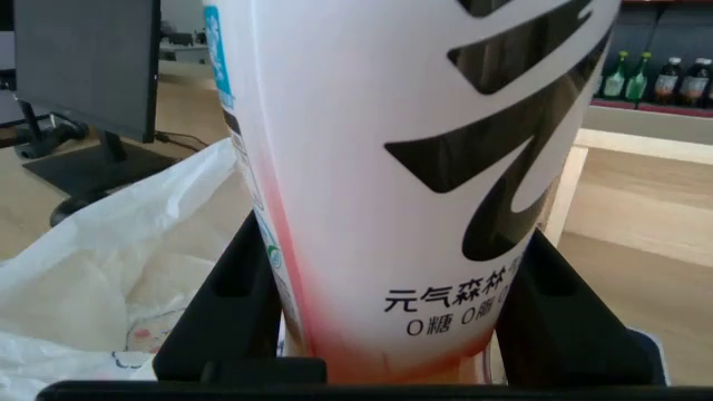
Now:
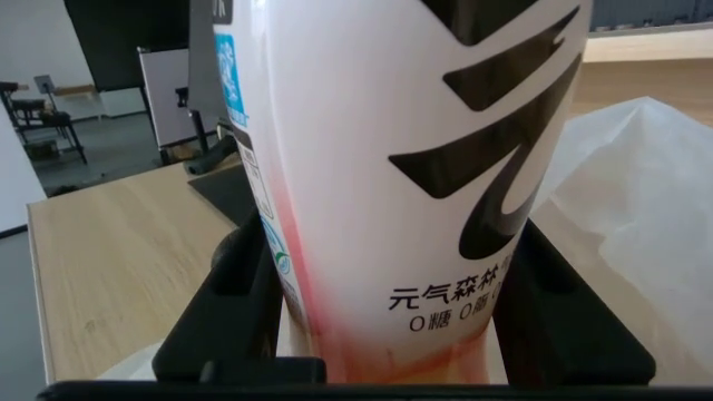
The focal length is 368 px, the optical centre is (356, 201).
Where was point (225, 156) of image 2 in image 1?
[61, 142]
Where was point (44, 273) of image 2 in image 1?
out of view
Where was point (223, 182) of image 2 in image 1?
[58, 165]
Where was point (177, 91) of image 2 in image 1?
[1, 73]
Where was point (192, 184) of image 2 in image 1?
[27, 167]
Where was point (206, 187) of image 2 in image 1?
[44, 170]
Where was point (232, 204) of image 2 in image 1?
[72, 183]
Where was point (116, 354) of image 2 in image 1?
out of view
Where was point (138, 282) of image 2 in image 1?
out of view
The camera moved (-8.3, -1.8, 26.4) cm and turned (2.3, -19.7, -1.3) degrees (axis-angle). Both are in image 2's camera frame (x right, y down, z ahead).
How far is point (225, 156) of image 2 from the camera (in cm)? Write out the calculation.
Same point in image 1: (61, 142)
Lens distortion: small
Corrected for the turn = (61, 142) rotated by (-2.3, 19.7, 1.3) degrees = (231, 162)
Shift in x = 231 - 225 = 6 px, too small to triangulate
Depth by eye: about 69.4 cm
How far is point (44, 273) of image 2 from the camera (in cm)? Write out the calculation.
Same point in image 1: out of view, so can't triangulate
Depth by eye: about 40.5 cm
